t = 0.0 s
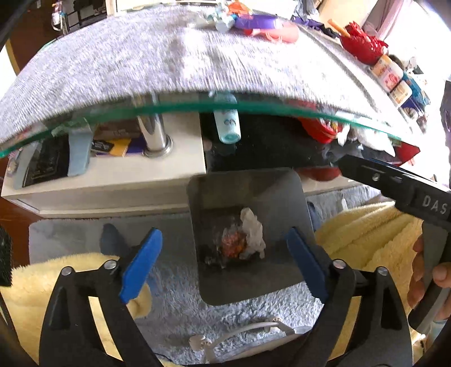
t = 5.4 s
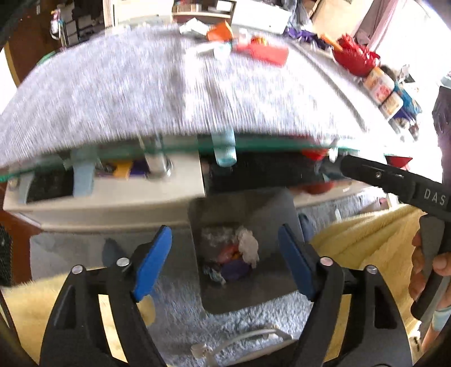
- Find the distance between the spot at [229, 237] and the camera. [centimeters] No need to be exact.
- Somewhere near 43 cm.
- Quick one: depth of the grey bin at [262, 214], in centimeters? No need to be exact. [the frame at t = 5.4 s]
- It's about 29 cm away.
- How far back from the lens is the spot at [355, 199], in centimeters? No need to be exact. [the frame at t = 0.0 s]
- About 59 cm from the camera.
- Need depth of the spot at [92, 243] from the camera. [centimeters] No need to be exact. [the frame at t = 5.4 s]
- It's about 38 cm away.
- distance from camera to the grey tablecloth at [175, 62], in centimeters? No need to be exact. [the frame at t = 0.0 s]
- Approximately 12 cm.
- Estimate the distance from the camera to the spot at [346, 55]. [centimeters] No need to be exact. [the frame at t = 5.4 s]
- 37 cm or so.
